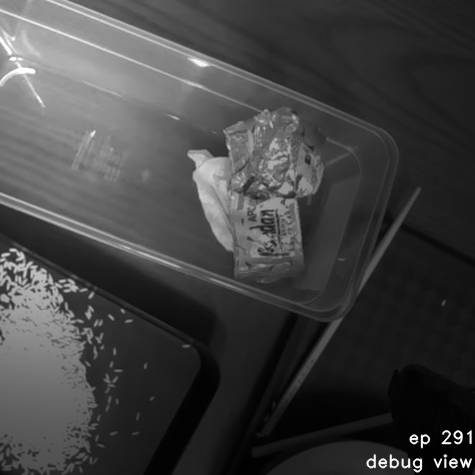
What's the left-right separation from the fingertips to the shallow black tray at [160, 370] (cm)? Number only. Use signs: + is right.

-2.4

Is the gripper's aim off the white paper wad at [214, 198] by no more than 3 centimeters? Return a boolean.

false

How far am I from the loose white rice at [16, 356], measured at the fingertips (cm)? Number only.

28.2

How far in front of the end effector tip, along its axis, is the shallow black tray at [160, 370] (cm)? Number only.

19.4

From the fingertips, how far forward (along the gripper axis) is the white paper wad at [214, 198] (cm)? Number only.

25.0

